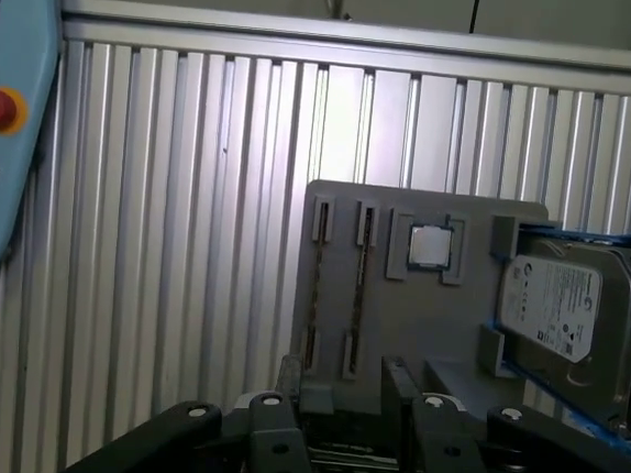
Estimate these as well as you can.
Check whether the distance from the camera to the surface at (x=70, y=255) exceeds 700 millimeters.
Nope.

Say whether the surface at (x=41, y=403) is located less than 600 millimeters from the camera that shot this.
Yep.

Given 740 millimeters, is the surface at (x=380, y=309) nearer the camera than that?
Yep.

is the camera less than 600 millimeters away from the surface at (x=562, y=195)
Yep.

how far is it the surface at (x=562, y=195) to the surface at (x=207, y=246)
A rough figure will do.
Around 309 millimeters.

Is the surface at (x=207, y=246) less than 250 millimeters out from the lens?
Nope.

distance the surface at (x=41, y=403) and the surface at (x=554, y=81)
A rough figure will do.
Around 524 millimeters.

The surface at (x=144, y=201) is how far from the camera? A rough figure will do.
Around 368 millimeters.

